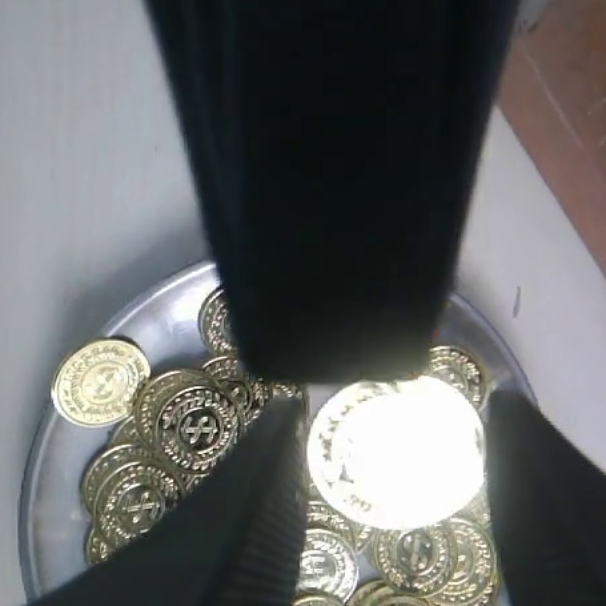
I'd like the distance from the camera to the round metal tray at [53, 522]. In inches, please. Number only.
9.8
